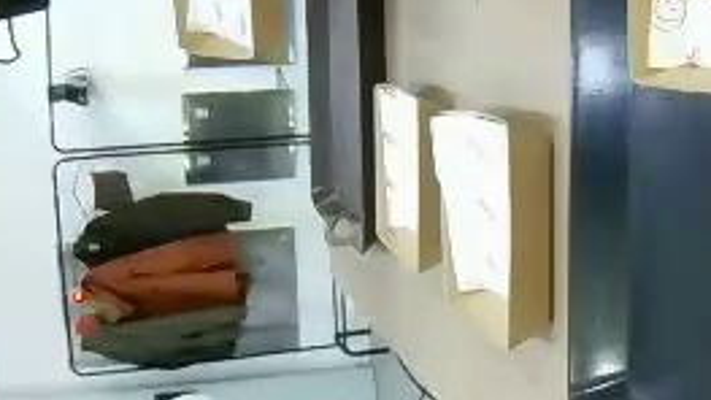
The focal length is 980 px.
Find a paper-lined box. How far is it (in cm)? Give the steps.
Pixel: (409, 198)
Edge pixels: (409, 93), (409, 268)
Apparent span = 268 - 93 = 175 px
Real span ≈ 15.0 cm
Distance from the camera = focal length × real span / apparent span = 980 × 15.0 / 175 = 84.0 cm
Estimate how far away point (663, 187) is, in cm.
46.9
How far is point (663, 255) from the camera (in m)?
0.474
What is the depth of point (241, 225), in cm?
438.5
